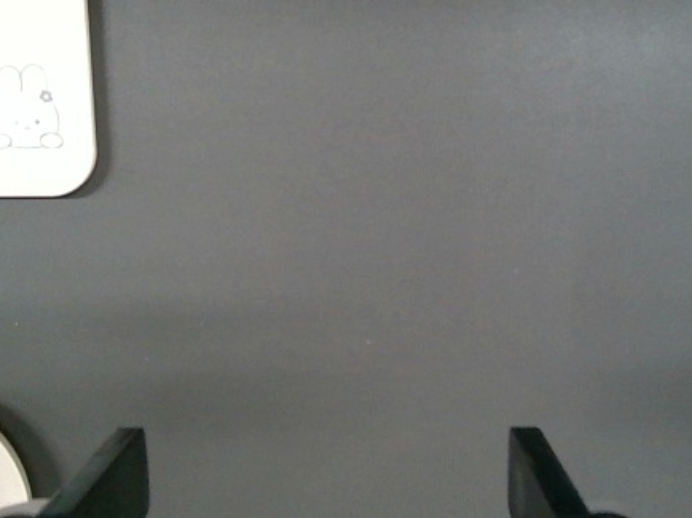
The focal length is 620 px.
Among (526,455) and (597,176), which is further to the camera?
(597,176)

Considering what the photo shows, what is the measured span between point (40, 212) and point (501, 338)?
1.220ft

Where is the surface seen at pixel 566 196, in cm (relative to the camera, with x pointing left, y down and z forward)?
(-16.5, -4.7, 45.6)

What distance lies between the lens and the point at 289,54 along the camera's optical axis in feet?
1.475

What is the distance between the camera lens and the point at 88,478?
0.424 feet

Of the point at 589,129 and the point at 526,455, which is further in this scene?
the point at 589,129

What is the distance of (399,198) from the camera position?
0.463 metres

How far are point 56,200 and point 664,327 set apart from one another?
47.9 cm

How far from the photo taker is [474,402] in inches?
19.25

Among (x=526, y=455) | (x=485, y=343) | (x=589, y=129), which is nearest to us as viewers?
(x=526, y=455)

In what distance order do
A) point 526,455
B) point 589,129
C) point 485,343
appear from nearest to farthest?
point 526,455, point 589,129, point 485,343

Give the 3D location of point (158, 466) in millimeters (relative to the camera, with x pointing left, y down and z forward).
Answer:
(154, 170, 515)

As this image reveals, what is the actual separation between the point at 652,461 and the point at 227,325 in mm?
354

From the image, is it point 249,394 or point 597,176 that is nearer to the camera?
point 597,176

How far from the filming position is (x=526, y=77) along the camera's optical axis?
44.2 centimetres

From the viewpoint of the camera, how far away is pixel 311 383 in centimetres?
49.4

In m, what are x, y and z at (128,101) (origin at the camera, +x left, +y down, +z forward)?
(0.164, -0.120, 0.463)

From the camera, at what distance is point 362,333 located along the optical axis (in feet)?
1.588

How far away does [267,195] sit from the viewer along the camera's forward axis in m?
0.469

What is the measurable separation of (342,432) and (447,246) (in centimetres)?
17.2

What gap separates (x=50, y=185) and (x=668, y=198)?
18.46 inches

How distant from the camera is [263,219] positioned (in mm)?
473

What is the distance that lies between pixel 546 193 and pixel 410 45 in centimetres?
14.9
